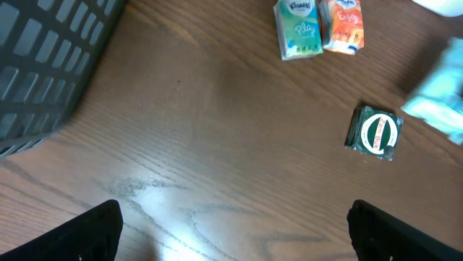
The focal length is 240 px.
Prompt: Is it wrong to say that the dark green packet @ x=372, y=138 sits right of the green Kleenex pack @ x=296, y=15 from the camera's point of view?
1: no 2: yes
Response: 1

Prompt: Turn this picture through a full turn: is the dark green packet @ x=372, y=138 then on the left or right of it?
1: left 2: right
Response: 2

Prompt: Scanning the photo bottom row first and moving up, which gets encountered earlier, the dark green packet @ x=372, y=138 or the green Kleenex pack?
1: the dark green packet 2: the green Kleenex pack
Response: 1

